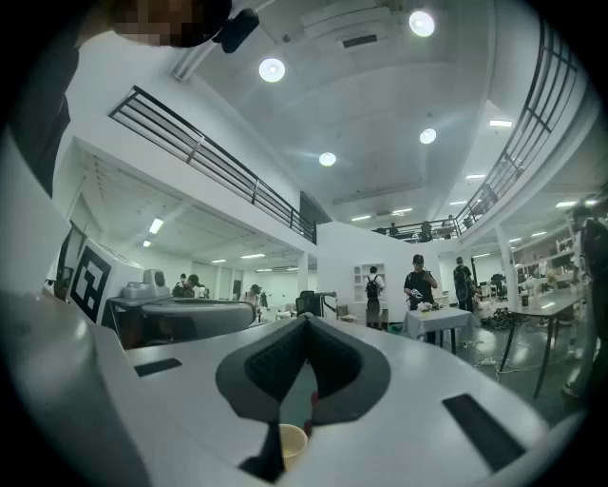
Query: Tell me if the surface at (370, 194) is beyond 3 metres from the camera. Reply YES or NO.
Result: YES
Query: Could you estimate how much farther the surface at (290, 231) is from the camera than the surface at (214, 203) in meters? A rough figure will do.
Result: The surface at (290, 231) is farther by 2.0 metres.
Query: What depth does the camera see the surface at (276, 204) at in meters? A rough figure will do.
Result: Approximately 4.4 metres.
Query: what depth is the surface at (371, 165) at
Report lengths in meters. A rough figure will do.
Result: It's about 5.7 metres away.
Query: Is the surface at (335, 216) less than 19 metres away from where the picture was taken? Reply YES or NO.
Result: YES
Query: What's the camera depth reading for the surface at (230, 246) in meters? A rough figure will do.
Result: It's roughly 4.7 metres from the lens.
Query: distance from the surface at (335, 216) to the surface at (230, 246) in meters? A rough figure will do.
Result: It's about 6.7 metres.
